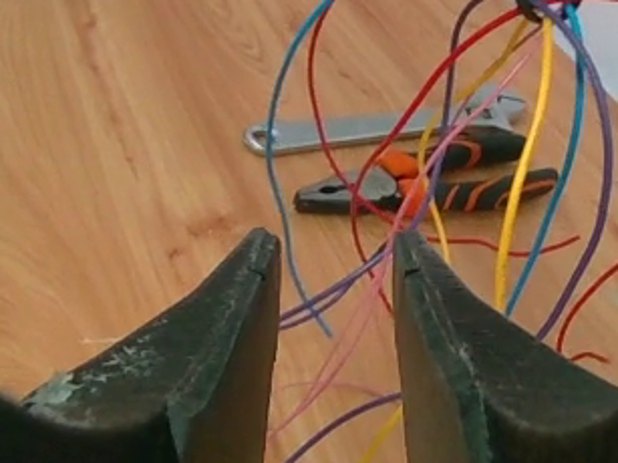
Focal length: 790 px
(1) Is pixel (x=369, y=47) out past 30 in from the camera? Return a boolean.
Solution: false
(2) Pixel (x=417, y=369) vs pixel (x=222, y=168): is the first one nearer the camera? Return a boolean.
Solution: true
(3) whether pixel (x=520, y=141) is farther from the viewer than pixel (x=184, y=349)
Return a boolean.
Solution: true
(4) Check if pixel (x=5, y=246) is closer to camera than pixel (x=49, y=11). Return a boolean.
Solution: true
